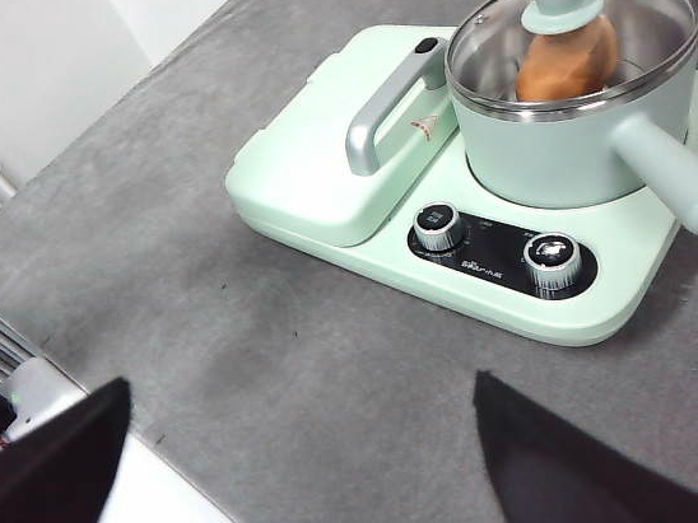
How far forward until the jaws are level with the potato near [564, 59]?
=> 29.3 cm more.
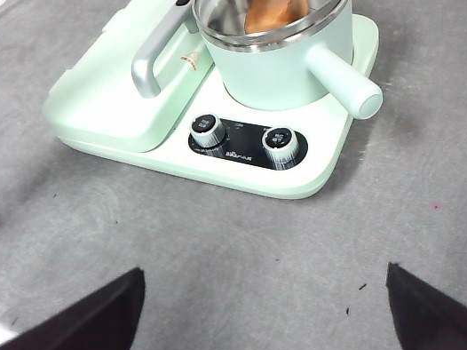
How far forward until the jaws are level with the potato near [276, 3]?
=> 31.8 cm more.
